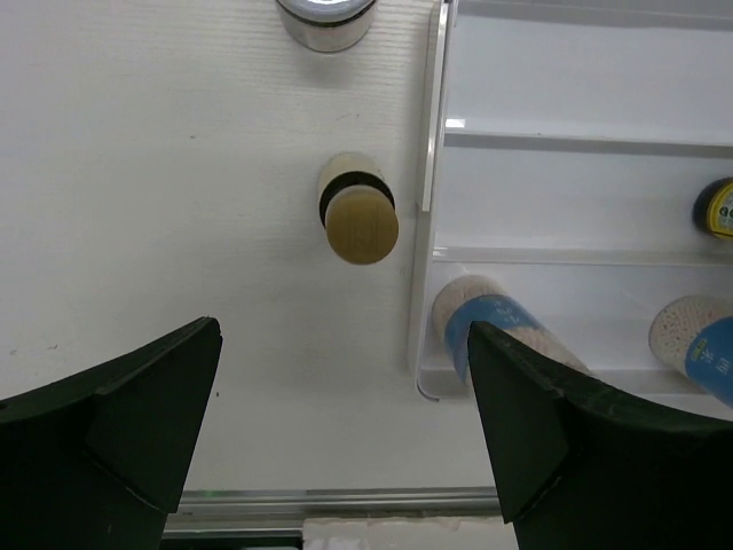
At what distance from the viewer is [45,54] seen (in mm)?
279

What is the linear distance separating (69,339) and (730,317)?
482 millimetres

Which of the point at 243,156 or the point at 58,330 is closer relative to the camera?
the point at 243,156

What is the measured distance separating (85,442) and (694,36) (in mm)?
388

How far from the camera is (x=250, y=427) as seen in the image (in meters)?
0.37

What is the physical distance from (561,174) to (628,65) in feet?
0.26

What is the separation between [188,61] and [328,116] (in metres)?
0.10

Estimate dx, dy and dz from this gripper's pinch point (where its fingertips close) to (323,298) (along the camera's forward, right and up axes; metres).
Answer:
(0.190, -0.020, 0.002)

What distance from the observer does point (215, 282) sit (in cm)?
33.1

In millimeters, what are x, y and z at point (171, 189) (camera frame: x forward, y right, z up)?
(308, -129, 62)

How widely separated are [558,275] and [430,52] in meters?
0.18

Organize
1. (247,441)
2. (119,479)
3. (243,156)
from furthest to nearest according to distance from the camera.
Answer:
(247,441), (243,156), (119,479)

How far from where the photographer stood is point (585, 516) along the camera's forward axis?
0.07 metres

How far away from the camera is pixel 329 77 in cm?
29.2

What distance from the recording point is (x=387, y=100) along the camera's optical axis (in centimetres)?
29.8

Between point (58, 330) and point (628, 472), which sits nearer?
point (628, 472)

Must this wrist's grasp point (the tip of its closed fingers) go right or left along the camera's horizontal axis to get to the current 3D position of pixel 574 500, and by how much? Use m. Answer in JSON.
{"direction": "right", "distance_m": 0.042}

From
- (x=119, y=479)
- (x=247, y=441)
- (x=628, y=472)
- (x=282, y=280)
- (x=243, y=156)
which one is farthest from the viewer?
(x=247, y=441)

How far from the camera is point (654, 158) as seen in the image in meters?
0.31

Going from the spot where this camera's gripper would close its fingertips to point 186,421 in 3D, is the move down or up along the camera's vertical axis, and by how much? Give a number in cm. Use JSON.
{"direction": "down", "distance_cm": 2.2}

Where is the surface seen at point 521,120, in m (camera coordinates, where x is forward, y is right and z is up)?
(0.300, 0.110, 0.106)

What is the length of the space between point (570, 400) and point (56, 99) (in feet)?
1.12

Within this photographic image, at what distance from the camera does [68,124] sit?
0.29 meters

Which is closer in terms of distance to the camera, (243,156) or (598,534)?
(598,534)

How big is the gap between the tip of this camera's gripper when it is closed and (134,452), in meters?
0.07

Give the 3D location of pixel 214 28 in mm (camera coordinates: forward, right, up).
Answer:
(279, -90, 158)

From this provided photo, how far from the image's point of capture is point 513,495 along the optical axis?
10.6 centimetres
